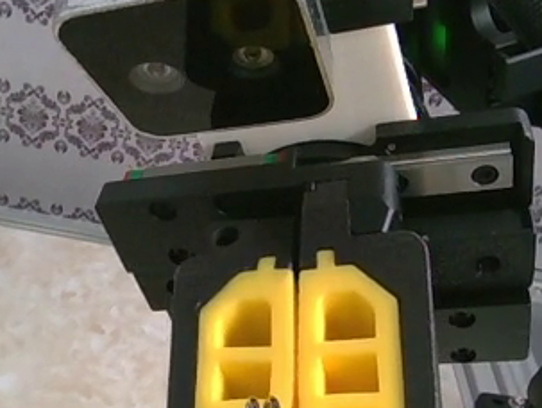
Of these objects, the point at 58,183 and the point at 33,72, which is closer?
the point at 33,72

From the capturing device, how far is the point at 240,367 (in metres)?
0.136

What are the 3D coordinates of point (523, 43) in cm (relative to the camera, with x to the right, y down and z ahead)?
(7.6, -4.8, 21.6)

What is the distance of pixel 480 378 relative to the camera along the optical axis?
64.4 cm

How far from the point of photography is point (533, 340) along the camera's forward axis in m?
0.705

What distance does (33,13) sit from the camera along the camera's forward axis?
655 mm

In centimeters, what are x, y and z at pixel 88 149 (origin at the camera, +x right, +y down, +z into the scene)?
(-18.9, -5.6, 73.0)

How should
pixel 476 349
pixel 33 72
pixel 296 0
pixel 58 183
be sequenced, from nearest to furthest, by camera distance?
1. pixel 296 0
2. pixel 476 349
3. pixel 33 72
4. pixel 58 183

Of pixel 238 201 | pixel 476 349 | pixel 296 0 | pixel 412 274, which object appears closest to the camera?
pixel 296 0

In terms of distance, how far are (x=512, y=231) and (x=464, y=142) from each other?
0.079ft

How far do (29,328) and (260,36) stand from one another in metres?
0.512

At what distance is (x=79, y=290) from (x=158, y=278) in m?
0.467

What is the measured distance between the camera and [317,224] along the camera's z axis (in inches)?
5.84

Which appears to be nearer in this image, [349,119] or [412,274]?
[412,274]

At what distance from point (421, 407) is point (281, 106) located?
0.197ft

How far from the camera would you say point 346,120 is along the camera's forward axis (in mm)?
170

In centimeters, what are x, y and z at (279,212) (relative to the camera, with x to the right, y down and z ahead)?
(0.2, 0.2, 16.1)

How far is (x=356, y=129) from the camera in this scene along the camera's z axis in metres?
0.172

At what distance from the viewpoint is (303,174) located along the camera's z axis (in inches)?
6.27

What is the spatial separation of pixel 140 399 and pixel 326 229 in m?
0.430

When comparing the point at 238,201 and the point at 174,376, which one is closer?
the point at 174,376

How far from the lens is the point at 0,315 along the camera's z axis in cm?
57.5

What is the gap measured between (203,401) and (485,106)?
141 millimetres
